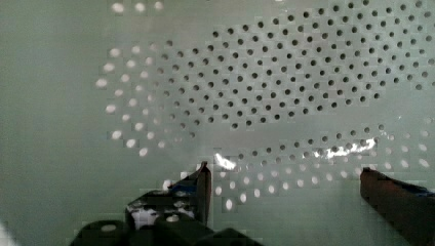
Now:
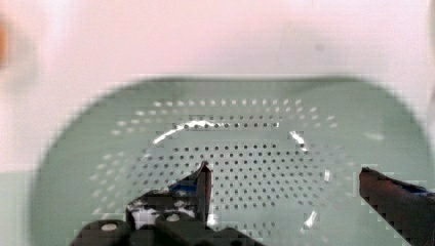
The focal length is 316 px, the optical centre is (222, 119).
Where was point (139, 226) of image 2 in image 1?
on the gripper
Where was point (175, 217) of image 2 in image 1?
on the gripper
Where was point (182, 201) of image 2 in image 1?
on the gripper
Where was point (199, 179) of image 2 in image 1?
on the gripper
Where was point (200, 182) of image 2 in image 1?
on the gripper
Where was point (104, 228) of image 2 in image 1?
on the gripper
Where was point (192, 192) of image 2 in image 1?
on the gripper
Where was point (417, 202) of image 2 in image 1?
on the gripper
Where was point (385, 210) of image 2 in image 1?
on the gripper
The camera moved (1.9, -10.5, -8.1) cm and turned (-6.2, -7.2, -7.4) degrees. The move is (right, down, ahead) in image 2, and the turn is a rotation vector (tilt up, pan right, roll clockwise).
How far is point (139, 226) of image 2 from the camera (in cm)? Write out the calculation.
In image 1: it moves with the camera, so can't triangulate
Depth ≈ 10.4 cm
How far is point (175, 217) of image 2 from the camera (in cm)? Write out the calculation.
In image 1: it moves with the camera, so can't triangulate
Depth ≈ 10.2 cm
